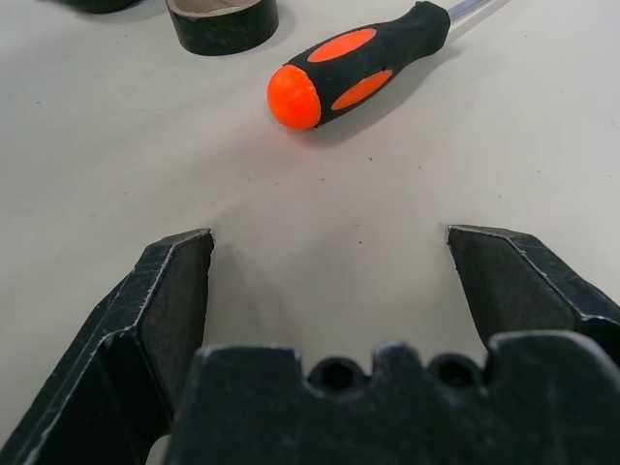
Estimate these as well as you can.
### What depth would a depth sensor at the camera report for the spot at (506, 31) in inches? Round it.
Around 6 in.

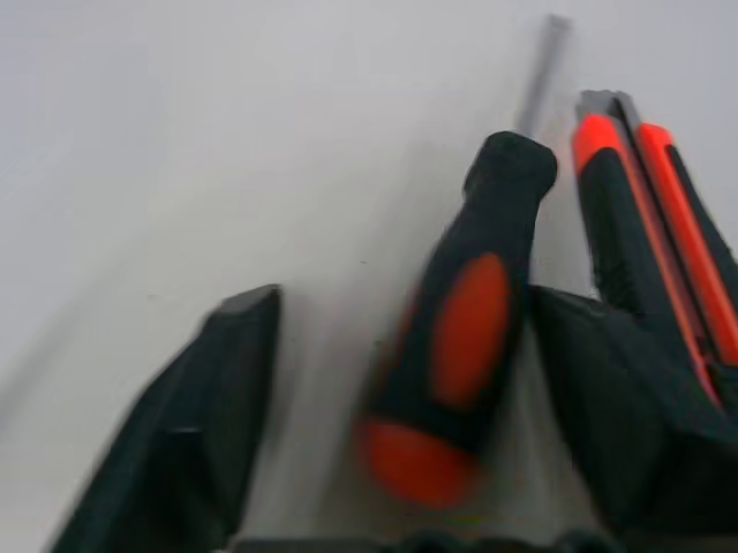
### What depth would a depth sensor at the camera report for the spot at (385, 260) in inches? Round it.
Around 4 in.

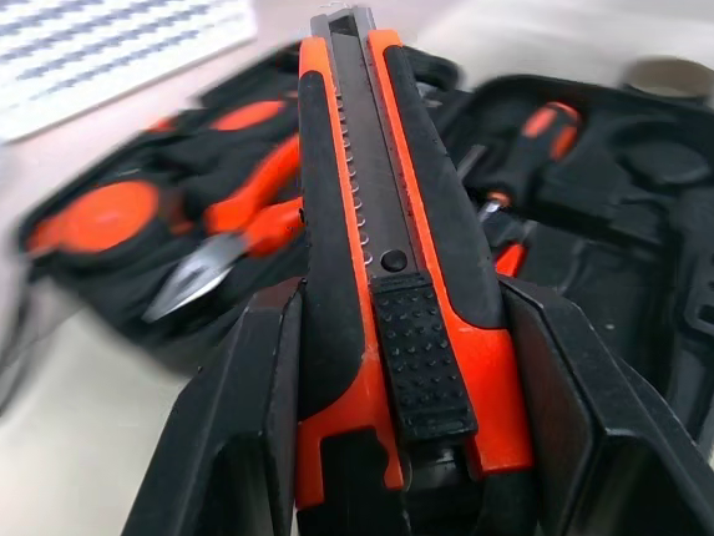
### What depth would a depth sensor at the camera report for the spot at (264, 373) in inches? Round it.
Around 3 in.

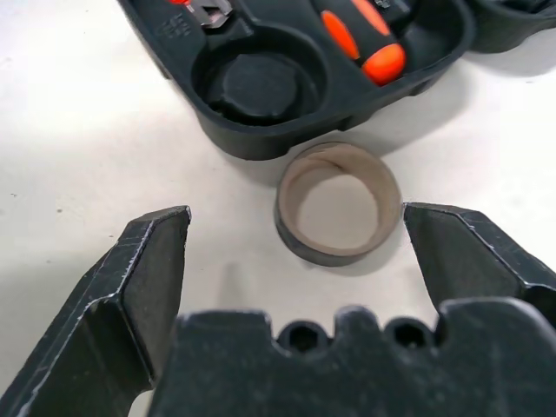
### What depth would a depth sensor at the camera report for the spot at (287, 151) in inches? Round it.
Around 6 in.

